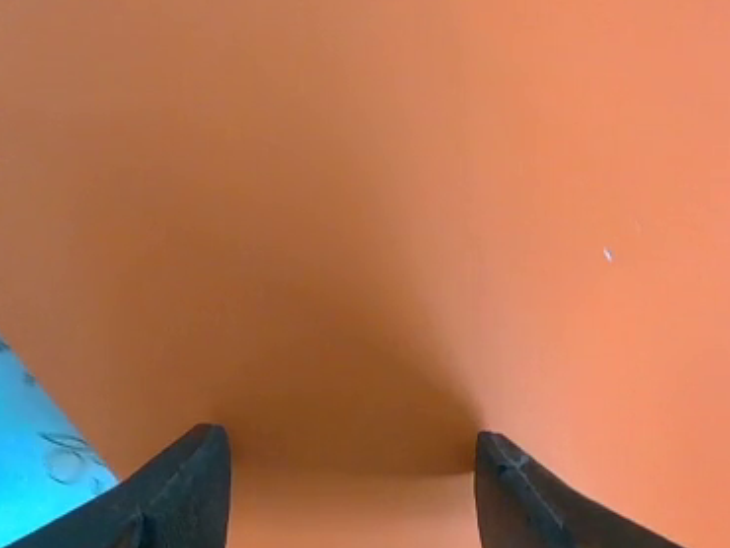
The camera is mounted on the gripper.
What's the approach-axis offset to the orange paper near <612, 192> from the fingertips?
42 mm
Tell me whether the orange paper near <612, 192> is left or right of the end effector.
Right
